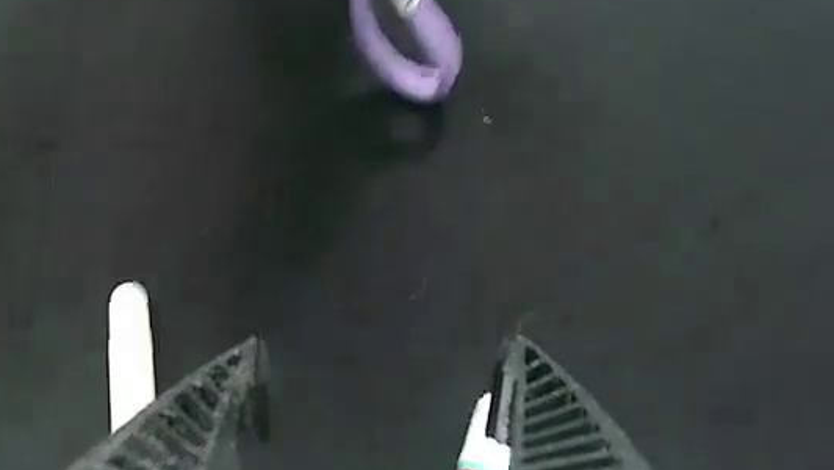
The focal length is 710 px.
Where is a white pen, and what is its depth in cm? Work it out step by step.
Position in the image: (129, 345)
Endpoints: (106, 357), (153, 356)
Apparent size = √((153 - 106)² + (357 - 356)²) = 47 px
Real size ≈ 1.4 cm
Distance from the camera = focal length × real size / apparent size = 710 × 1.4 / 47 = 21.1 cm
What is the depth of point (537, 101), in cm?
28.6
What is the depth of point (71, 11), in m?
0.279
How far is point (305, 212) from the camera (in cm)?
25.0
